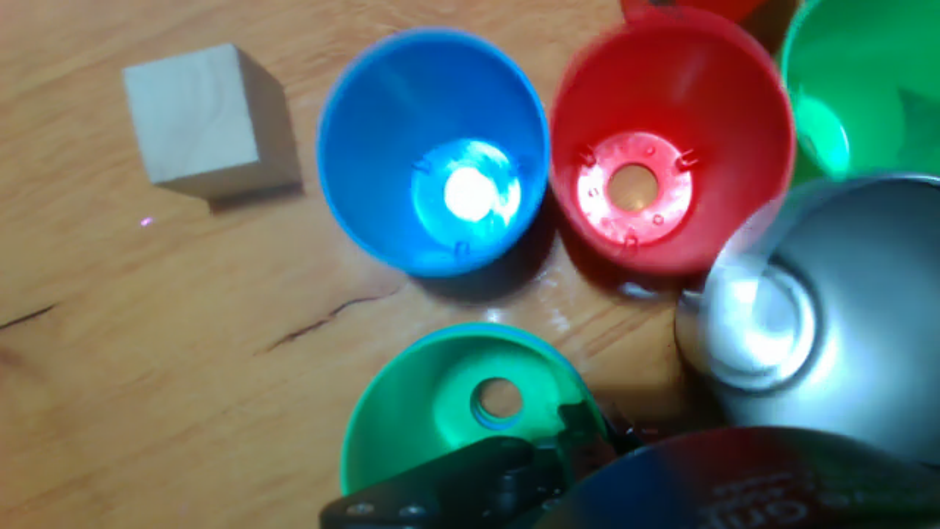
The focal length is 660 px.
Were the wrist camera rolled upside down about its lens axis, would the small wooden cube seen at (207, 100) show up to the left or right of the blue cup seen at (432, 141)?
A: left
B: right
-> B: right
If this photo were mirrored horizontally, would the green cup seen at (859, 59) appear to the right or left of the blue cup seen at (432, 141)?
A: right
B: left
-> B: left
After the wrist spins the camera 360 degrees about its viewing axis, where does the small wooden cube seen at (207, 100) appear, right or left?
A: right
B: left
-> B: left
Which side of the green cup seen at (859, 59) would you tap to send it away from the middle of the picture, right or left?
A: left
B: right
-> A: left
